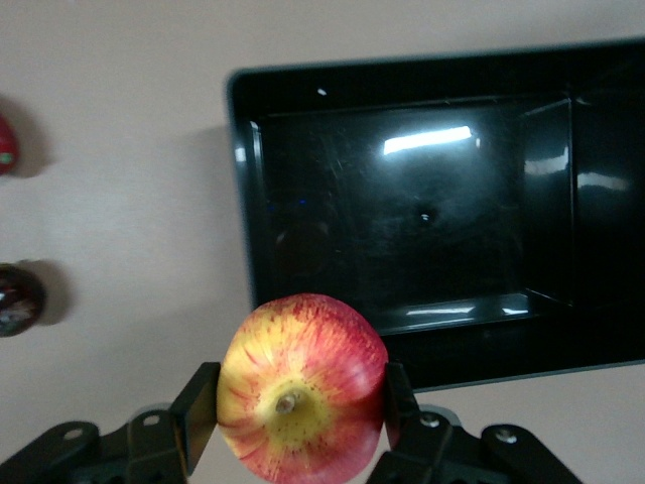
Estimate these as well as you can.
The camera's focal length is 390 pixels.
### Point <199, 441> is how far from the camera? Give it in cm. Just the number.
13.2

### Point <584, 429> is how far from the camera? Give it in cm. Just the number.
42.0

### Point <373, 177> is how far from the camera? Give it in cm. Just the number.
37.0

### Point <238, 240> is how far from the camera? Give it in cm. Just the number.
37.2

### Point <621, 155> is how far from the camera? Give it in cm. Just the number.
33.4

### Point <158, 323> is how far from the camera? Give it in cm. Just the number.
37.6

